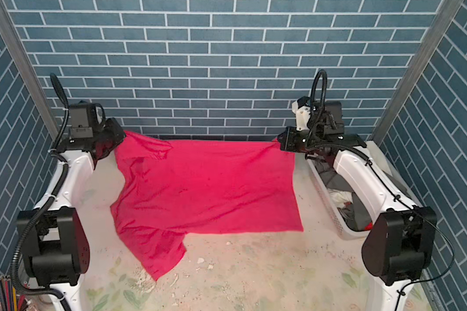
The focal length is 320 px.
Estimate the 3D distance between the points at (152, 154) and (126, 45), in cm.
33.2
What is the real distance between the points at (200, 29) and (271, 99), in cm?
34.1
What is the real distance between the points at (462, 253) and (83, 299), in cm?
92.5
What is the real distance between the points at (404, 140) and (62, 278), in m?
1.095
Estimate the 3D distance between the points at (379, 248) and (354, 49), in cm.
67.5
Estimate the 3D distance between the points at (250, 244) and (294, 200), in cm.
23.3
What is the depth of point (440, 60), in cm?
91.5
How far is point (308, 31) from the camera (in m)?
0.920
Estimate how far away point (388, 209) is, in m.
0.550
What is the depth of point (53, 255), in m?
0.545
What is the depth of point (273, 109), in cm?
110.0
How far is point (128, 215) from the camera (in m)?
1.010
